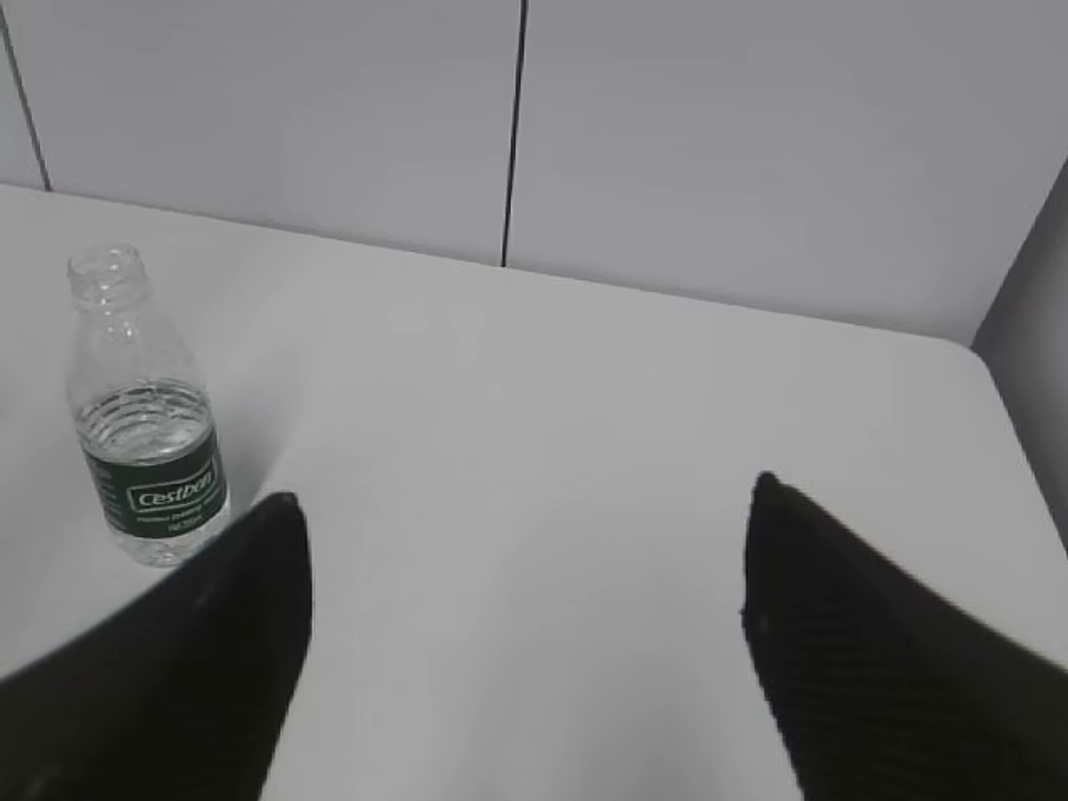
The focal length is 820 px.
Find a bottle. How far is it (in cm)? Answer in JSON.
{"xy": [136, 387], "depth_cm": 36.8}
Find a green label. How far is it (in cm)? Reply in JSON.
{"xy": [154, 501], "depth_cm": 40.0}
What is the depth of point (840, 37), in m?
0.559
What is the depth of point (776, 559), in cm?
10.7
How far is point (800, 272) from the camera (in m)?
0.673
